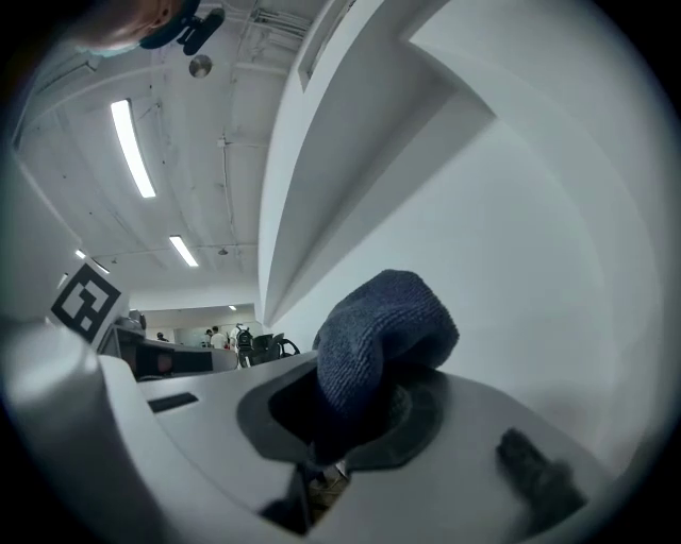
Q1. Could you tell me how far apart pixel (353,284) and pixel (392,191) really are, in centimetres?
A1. 25.4 centimetres

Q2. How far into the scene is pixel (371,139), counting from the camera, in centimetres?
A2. 28.1 centimetres

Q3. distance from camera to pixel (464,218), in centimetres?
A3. 19.0 centimetres

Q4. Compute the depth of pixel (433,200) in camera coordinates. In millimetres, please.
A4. 228 millimetres

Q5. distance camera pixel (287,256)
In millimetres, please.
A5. 713 millimetres

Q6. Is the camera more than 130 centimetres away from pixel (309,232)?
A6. No

